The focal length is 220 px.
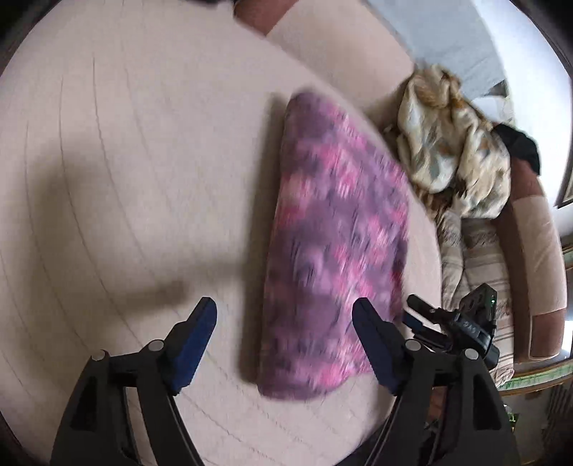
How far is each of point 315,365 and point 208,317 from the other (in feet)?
0.290

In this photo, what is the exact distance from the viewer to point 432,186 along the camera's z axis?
46.6 centimetres

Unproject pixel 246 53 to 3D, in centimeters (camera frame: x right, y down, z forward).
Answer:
(-5.8, -28.3, 24.2)

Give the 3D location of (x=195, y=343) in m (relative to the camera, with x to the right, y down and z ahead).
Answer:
(-0.037, 0.043, 0.080)

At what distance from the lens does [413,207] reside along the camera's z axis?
478 mm

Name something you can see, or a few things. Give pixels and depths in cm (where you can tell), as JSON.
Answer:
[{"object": "sofa cushion", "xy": [125, 161], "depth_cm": 11.7}, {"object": "folded purple garment", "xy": [337, 243]}]

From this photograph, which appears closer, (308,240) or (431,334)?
(308,240)

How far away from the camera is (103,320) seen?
0.092m

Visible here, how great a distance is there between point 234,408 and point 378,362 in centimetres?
11.3

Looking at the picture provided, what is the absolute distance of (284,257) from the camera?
15.1cm

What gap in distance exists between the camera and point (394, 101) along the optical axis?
16.61 inches

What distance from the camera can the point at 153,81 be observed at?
137 mm

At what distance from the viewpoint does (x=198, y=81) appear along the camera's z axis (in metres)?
0.173

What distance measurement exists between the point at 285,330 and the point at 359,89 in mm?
517

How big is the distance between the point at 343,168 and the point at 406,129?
38.0cm

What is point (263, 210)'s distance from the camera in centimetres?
19.1

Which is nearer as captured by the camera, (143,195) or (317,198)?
(143,195)

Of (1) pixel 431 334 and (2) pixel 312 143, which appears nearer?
(2) pixel 312 143
